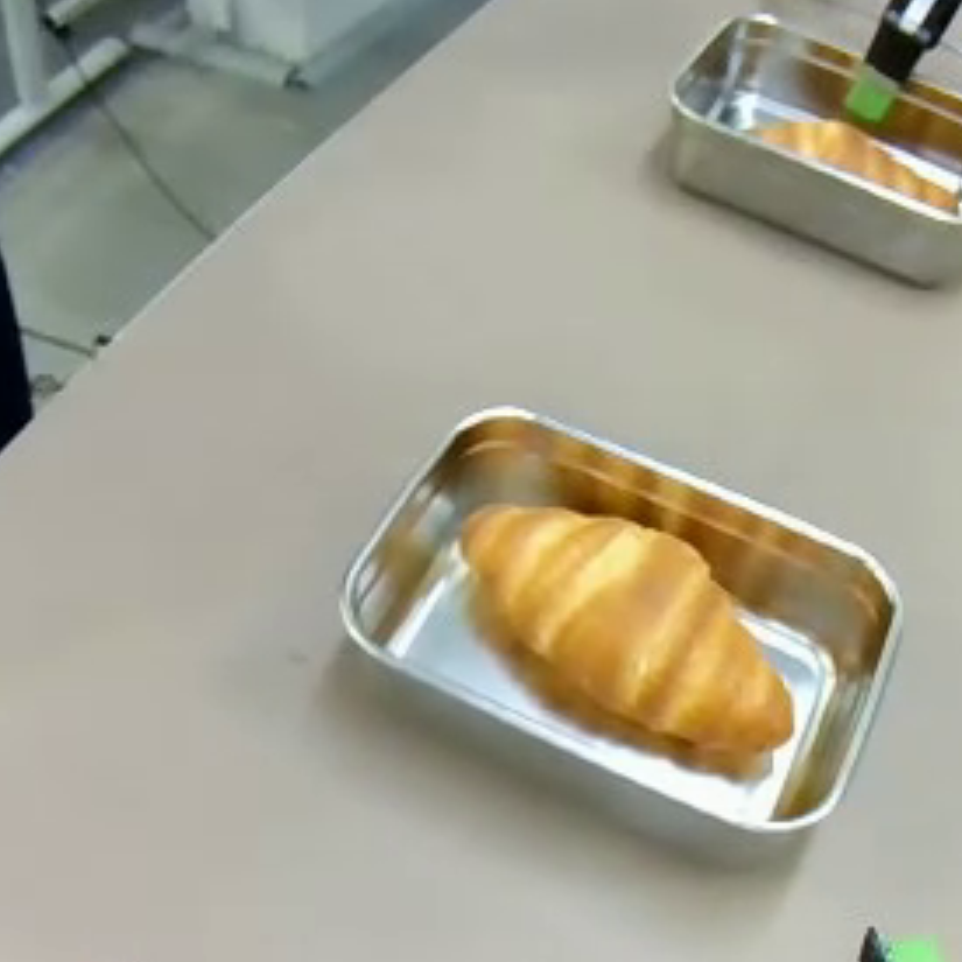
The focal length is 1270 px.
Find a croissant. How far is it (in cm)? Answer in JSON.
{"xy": [610, 599], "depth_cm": 45.8}
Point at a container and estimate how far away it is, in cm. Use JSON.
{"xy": [820, 606], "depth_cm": 48.1}
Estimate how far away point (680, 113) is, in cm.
61.6
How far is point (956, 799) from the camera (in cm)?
46.7
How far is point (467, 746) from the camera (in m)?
0.463
